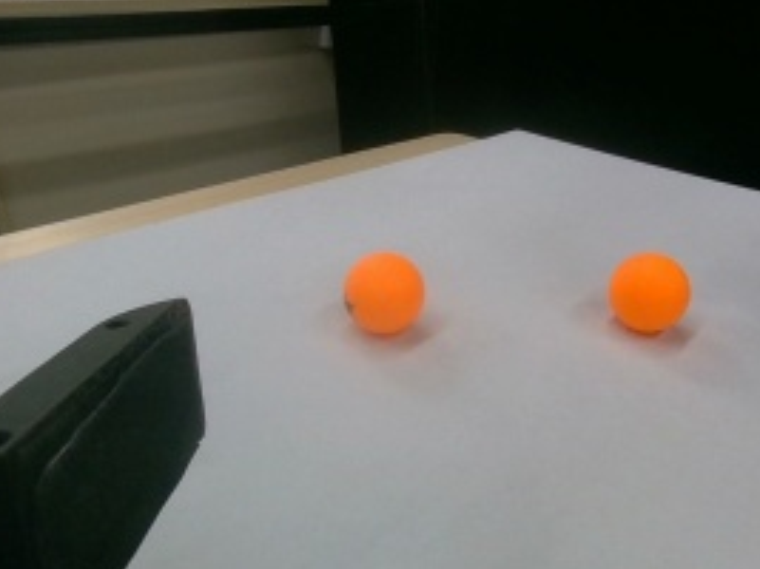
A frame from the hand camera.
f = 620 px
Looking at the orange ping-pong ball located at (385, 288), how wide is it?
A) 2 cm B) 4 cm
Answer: B
